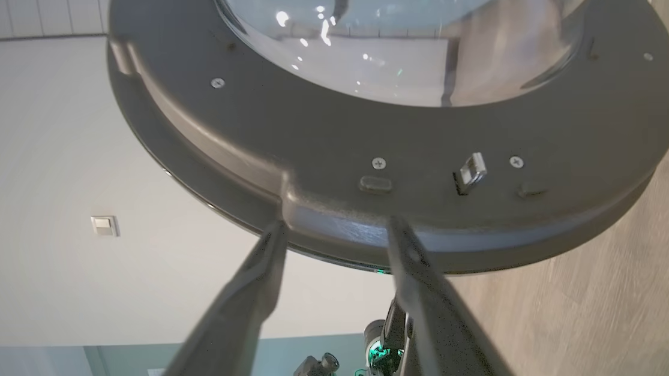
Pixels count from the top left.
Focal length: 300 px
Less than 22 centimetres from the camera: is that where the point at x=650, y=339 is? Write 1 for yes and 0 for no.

0

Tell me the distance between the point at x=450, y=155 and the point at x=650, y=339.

About 60.0 centimetres.

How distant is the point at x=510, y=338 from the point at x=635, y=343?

About 33.6 centimetres.

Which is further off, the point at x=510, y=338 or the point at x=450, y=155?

The point at x=510, y=338.

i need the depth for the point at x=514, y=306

About 76.0 centimetres.

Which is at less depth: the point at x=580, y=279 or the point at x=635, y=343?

The point at x=635, y=343.

